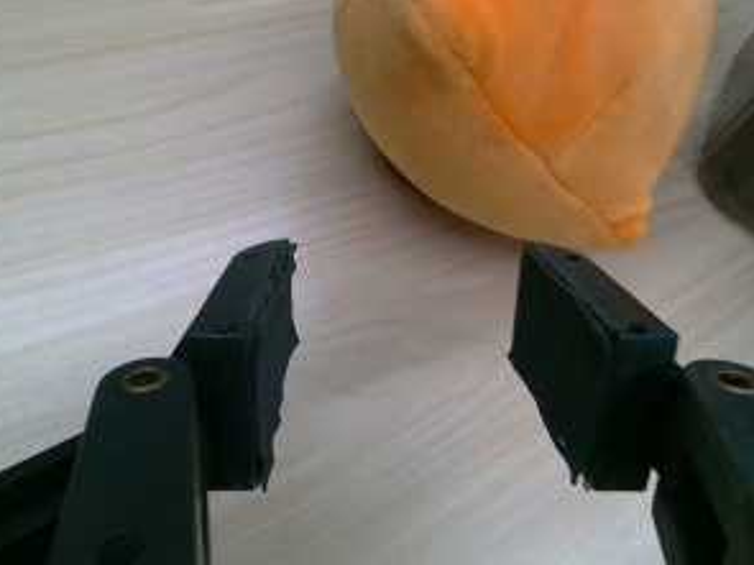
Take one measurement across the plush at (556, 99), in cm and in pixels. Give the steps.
Real size ≈ 9.7 cm
Edge pixels: (351, 99), (693, 99)
Apparent size = 693 - 351 = 342 px
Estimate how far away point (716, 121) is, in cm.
24.6
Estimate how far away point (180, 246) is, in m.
0.184
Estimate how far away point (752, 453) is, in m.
0.057
